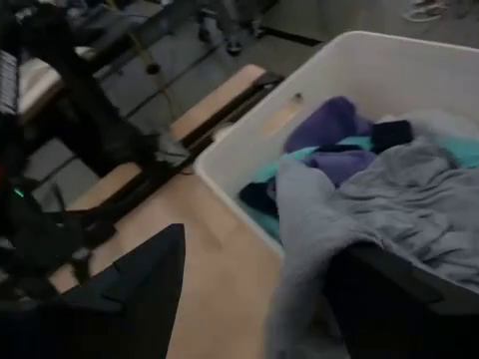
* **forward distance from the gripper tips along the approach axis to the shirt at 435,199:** 166 mm
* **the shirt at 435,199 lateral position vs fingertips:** Right by 183 mm
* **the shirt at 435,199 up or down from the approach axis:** Down
